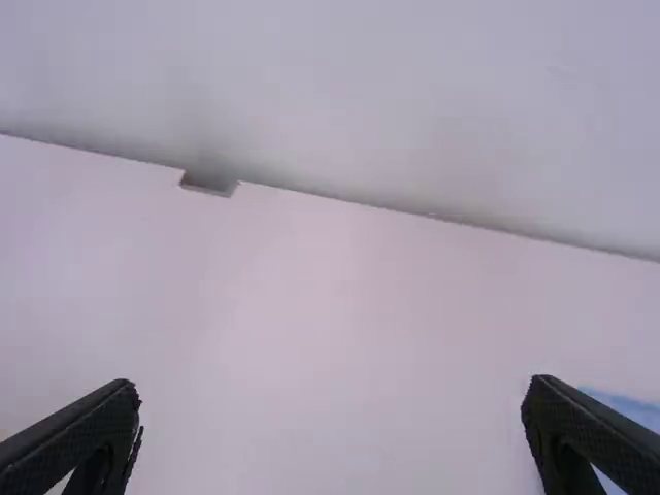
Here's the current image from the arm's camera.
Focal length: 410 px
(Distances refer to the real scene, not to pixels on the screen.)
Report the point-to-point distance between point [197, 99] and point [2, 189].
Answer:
Point [197, 99] and point [2, 189] are 9.4in apart.
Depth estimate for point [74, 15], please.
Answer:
Point [74, 15] lies at roughly 15.7in from the camera.
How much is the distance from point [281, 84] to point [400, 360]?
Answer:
distance from point [281, 84] to point [400, 360] is roughly 11.7in
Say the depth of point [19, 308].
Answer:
Relative to the camera, point [19, 308] sits at a depth of 14.3in.
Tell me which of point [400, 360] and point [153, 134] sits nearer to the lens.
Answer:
Of point [153, 134] and point [400, 360], the one nearer the lens is point [400, 360].
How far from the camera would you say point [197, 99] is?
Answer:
The camera is separated from point [197, 99] by 17.5in.
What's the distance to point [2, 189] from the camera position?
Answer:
From the lens, point [2, 189] is about 17.6in away.
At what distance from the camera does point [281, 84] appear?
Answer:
The camera's distance to point [281, 84] comes out to 16.2in.
